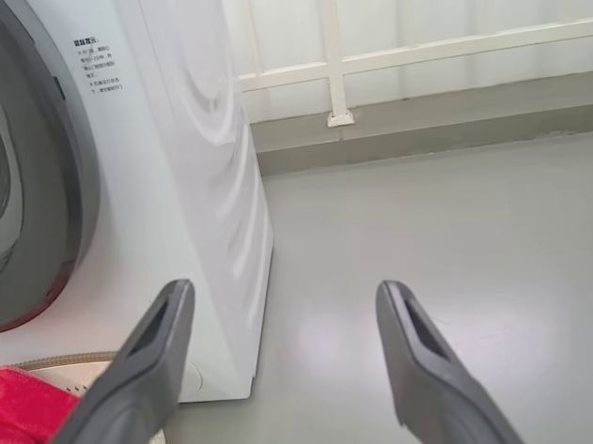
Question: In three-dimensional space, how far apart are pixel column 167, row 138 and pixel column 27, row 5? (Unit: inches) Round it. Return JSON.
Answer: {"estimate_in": 6}

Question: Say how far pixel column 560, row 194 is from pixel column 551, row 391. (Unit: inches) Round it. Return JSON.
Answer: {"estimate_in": 20}

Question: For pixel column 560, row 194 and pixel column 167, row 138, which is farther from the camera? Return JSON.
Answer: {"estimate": "pixel column 560, row 194"}

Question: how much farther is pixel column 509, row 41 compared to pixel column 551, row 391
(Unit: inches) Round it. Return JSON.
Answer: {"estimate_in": 24}

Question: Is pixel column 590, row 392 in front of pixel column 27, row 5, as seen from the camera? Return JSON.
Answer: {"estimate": false}

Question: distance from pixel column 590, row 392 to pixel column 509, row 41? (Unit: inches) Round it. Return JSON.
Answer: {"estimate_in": 36}

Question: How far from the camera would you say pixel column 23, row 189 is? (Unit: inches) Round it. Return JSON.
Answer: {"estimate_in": 17}

